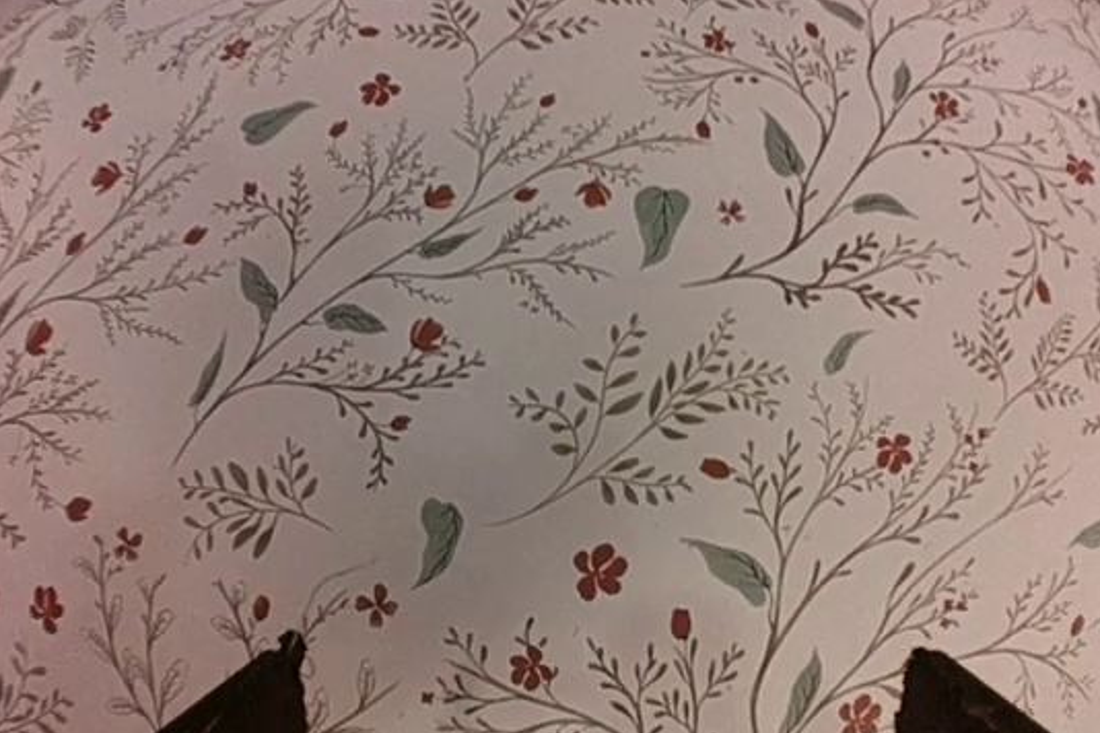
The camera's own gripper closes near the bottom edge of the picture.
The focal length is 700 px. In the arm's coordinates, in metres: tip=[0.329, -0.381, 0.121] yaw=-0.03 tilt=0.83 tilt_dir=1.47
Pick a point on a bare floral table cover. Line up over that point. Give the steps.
Bare floral table cover: at (631, 297)
Going straight down, the gripper lands at: (577, 659)
Error right in the picture ≈ 0.018 m
Error up in the picture ≈ 0.116 m
Picture right, in the arm's axes = (cos(yaw), sin(yaw)) = (cos(-0.03), sin(-0.03)) = (1.000, -0.030)
Picture up, in the arm's axes = (-sin(yaw), cos(yaw)) = (0.030, 1.000)
Move = error right × picture right + error up × picture up = 0.018 × (1.000, -0.030) + 0.116 × (0.030, 1.000) = (0.021, 0.115) m
New position = tip + move = (0.329, -0.381) + (0.021, 0.115) = (0.350, -0.266) m
Distance to move = √(0.021² + 0.115²) = 0.117 m
Lined up before moving (within 0.02 m)? 0.117 ≥ 0.02, so no
